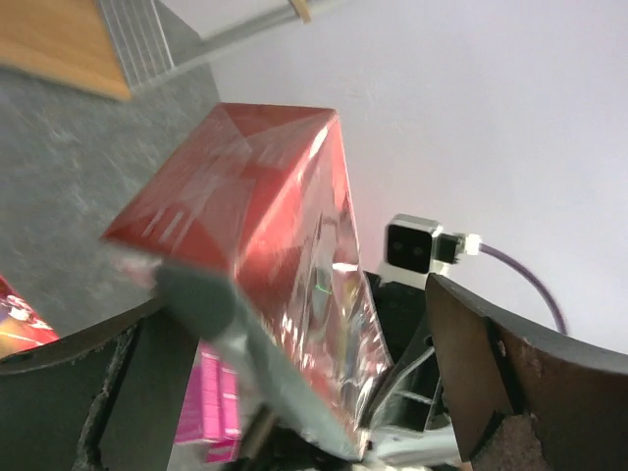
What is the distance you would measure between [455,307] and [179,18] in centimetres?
80.6

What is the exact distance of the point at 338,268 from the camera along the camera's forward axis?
0.441 ft

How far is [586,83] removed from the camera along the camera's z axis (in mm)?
734

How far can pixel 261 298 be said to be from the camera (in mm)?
88

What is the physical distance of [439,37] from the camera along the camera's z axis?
773mm

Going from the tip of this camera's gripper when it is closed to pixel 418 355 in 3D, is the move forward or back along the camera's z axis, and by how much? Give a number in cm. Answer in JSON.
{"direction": "forward", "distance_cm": 10.4}

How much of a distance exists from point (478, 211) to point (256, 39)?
602mm

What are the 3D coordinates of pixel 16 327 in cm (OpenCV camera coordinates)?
(-19.1, 5.7, 23.9)

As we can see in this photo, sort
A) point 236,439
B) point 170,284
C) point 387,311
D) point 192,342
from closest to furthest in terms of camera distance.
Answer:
point 170,284
point 192,342
point 387,311
point 236,439

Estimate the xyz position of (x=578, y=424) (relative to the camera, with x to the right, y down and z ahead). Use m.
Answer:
(0.042, 0.031, 0.062)

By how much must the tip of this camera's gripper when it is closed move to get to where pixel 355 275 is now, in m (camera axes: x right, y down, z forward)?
(0.016, -0.003, 0.005)

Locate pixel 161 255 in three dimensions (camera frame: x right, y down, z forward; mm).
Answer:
(-33, 4, 79)

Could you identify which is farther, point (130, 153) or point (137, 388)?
point (130, 153)

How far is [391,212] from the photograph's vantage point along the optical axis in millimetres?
836

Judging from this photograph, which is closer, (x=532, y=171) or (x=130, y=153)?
(x=130, y=153)

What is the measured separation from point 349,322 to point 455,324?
50 millimetres

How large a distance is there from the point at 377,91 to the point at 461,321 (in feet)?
2.546

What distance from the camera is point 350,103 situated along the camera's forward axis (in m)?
0.822

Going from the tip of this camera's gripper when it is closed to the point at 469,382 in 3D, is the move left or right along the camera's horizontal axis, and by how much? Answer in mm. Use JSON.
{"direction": "right", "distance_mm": 44}

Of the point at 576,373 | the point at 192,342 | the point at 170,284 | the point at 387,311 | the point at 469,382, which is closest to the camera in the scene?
the point at 576,373

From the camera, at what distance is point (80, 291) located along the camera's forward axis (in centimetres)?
33.8

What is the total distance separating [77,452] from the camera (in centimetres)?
7.2

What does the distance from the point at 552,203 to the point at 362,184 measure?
1.272 ft

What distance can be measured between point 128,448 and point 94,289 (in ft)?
1.026

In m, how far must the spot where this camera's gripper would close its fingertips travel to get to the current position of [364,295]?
0.029

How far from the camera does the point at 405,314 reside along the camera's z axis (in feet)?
0.994

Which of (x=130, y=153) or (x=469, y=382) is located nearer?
(x=469, y=382)
